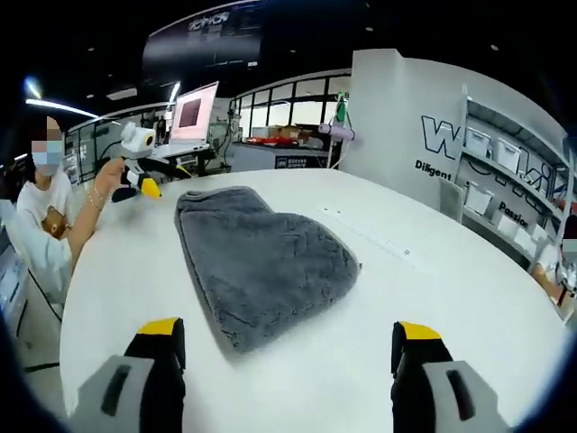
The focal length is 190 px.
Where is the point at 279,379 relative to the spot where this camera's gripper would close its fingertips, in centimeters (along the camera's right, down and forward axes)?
(-2.0, 7.8, 0.3)

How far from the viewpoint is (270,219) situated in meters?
0.28

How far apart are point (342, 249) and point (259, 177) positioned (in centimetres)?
57.3

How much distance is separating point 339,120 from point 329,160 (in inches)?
22.31

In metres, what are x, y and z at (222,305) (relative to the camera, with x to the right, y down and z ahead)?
(-0.059, 0.066, 0.151)

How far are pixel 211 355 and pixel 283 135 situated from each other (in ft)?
7.95

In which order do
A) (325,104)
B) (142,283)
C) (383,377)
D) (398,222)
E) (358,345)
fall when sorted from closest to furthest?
(383,377) < (358,345) < (142,283) < (398,222) < (325,104)

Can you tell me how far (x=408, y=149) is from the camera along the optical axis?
189.0 centimetres

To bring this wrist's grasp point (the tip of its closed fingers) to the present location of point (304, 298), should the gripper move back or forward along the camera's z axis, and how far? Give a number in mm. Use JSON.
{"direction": "forward", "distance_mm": 52}

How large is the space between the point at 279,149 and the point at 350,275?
81.99 inches

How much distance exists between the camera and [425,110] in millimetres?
1530

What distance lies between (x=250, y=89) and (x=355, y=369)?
5.91 metres

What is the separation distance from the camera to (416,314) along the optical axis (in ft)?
0.65

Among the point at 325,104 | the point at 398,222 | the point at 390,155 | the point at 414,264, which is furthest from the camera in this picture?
the point at 325,104

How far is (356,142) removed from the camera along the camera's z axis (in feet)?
7.70

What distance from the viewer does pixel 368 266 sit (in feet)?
0.95

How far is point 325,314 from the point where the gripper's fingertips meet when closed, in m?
0.09

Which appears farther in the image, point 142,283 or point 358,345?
point 142,283

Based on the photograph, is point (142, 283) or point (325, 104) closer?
point (142, 283)

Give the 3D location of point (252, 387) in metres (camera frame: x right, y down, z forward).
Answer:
(-0.032, 0.136, 0.121)

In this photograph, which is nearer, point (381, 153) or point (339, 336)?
point (339, 336)

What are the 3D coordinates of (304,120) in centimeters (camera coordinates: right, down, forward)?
(31.1, -226.7, 338.6)

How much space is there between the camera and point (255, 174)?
2.496 feet

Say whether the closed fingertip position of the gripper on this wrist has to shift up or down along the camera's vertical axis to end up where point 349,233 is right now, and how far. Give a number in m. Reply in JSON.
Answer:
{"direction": "up", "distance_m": 0.051}

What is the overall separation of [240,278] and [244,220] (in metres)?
0.11

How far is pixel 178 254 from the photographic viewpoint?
26.8 cm

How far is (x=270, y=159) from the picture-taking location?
84.29 inches
